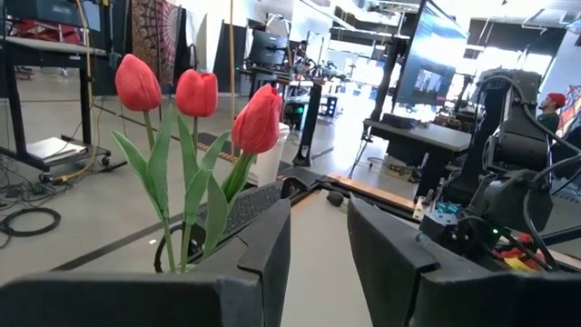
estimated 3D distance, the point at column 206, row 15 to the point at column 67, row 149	11.1 feet
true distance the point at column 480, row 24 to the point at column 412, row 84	14.6 feet
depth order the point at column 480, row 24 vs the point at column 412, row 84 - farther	the point at column 480, row 24
